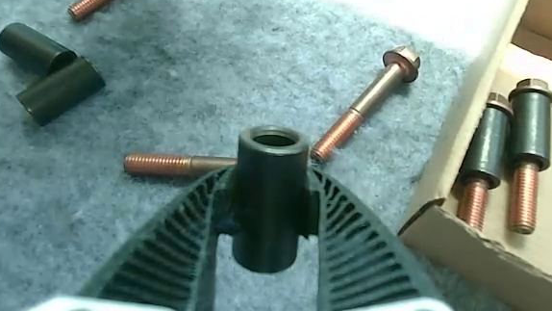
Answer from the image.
At its longest, the dark sleeve measures roughly 1.5 inches.
The real-world width of the dark sleeve is close to 0.8 inches.
